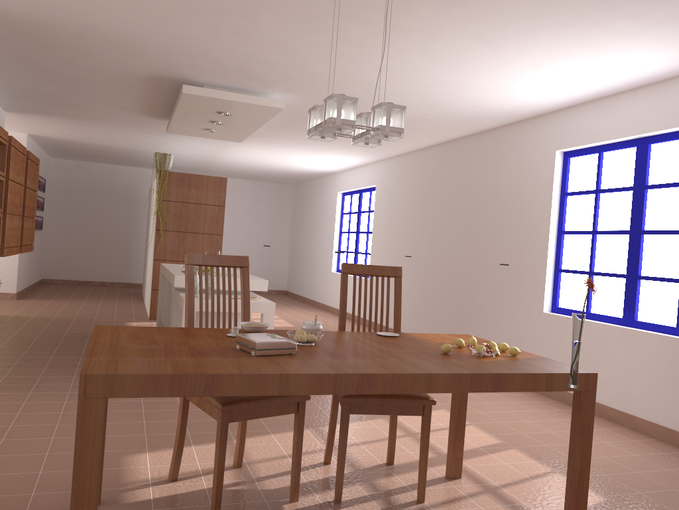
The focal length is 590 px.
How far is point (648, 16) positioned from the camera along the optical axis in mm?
3149

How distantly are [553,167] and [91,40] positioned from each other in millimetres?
3887

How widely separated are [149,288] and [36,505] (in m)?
6.20

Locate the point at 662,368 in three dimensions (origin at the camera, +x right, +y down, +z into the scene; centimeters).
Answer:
(222, 78, 404)

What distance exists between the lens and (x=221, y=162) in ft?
34.1

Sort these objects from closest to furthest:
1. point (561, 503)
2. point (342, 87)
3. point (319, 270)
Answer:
point (561, 503)
point (342, 87)
point (319, 270)

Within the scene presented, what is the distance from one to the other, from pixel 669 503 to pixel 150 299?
6.50m

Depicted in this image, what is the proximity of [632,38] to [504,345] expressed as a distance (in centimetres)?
216

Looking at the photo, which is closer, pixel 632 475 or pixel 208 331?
pixel 208 331

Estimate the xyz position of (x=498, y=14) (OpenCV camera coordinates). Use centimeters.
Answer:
(89, -134, 328)

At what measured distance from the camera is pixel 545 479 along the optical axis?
3.10m

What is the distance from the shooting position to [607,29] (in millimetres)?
3366

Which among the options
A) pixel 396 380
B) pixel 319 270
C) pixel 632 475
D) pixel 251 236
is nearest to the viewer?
pixel 396 380

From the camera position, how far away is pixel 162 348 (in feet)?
6.75

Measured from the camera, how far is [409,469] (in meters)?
3.10

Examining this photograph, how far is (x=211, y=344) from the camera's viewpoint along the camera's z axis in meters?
2.19

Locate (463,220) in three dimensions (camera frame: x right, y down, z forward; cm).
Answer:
(138, -38, 654)

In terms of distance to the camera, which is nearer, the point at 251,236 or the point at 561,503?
the point at 561,503

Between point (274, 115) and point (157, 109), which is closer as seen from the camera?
point (274, 115)

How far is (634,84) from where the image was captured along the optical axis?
430 cm

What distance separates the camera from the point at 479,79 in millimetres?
4474

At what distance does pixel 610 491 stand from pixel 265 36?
3.37 meters

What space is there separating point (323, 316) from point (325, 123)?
7.66m
